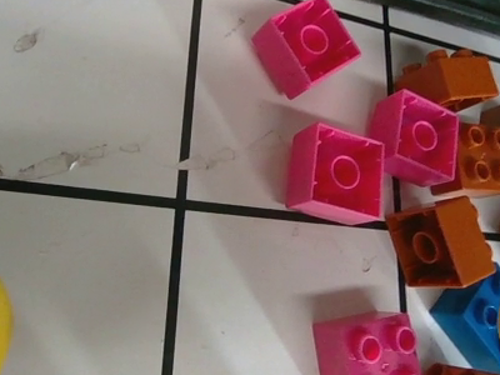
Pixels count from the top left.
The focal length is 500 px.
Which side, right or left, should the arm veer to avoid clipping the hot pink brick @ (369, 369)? left
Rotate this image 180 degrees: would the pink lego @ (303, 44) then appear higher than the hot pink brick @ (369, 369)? no
